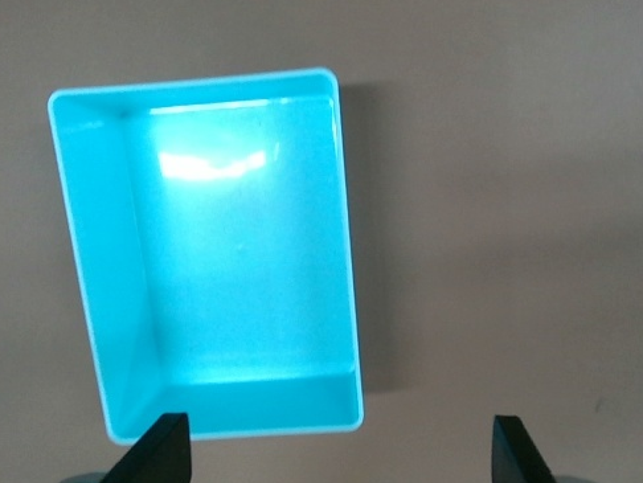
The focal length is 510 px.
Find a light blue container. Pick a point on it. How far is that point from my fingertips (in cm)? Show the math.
Where the fingertips would meet: pixel (341, 444), depth ≈ 16.4 cm
Light blue container: pixel (205, 184), depth ≈ 53.4 cm
Ahead = object depth − fingertip depth = 53.4 − 16.4 = 37.0 cm
Right of the fingertips ≈ -16.4 cm
Down from the fingertips ≈ -13.1 cm
Total distance = √(ahead² + right² + down²) = √(37.0² + (-16.4)² + (-13.1)²) = 42.5 cm
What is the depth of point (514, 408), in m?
0.586
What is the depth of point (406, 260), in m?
0.550
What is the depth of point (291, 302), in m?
0.558
